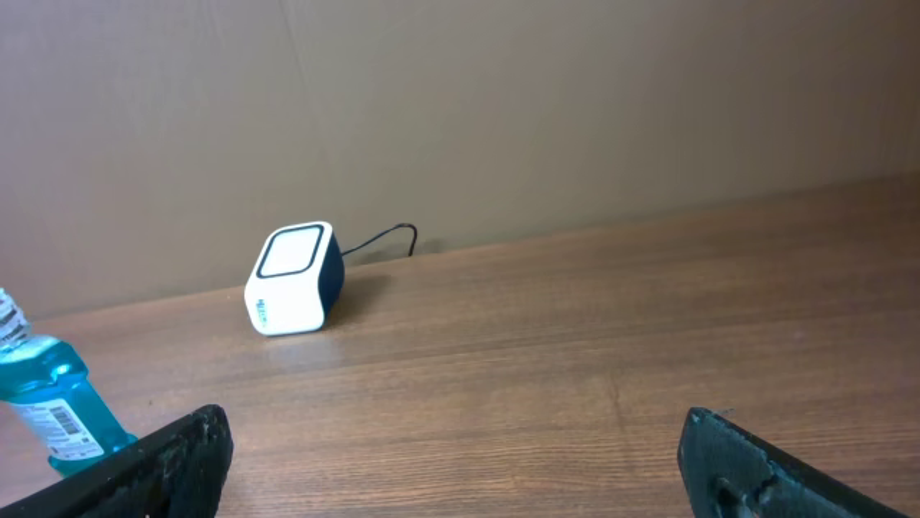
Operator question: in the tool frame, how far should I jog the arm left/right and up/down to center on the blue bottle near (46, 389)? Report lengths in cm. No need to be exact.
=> The gripper should go 28 cm left and 14 cm down.
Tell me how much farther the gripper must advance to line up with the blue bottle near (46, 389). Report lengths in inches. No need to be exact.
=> I'd say 7 in.
